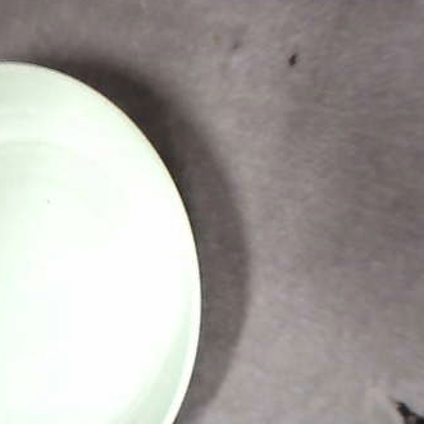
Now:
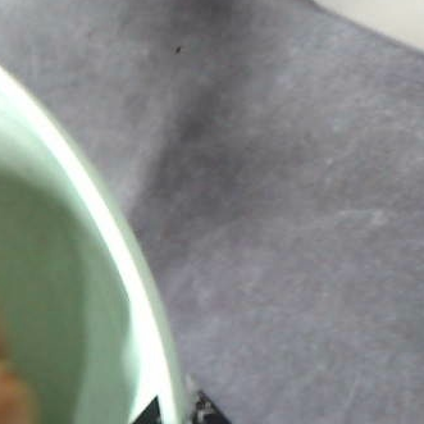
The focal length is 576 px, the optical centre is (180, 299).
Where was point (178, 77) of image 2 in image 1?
out of view
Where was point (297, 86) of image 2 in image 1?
out of view
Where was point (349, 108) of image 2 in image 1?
out of view
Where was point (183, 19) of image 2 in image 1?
out of view
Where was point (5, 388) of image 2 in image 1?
out of view
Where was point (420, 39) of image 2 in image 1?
out of view
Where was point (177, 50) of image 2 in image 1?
out of view
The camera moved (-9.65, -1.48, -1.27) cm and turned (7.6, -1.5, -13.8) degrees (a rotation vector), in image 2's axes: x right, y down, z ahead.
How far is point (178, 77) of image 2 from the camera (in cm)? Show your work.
Same point in image 1: out of view, so can't triangulate
Depth ≈ 33.4 cm
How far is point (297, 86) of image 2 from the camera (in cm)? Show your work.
Same point in image 1: out of view, so can't triangulate
Depth ≈ 30.3 cm
